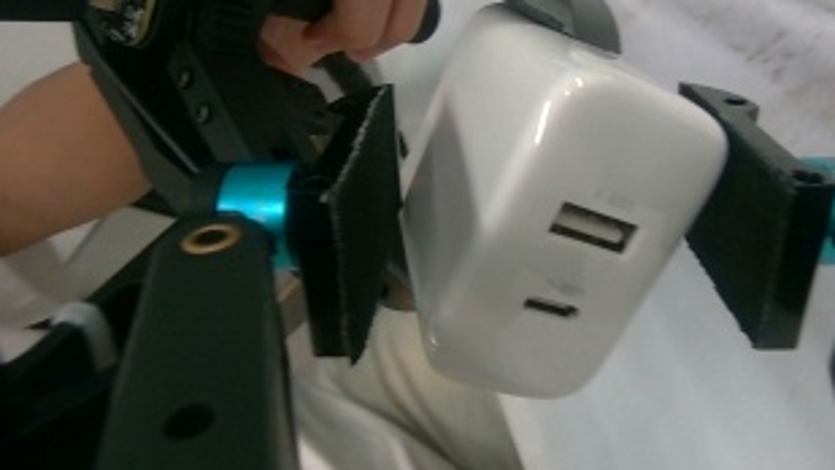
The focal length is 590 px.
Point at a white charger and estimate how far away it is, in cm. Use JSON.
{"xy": [566, 160], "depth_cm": 8.1}
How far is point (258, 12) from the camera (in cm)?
14.6
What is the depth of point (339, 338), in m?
0.08
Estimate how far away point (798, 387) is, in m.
0.15
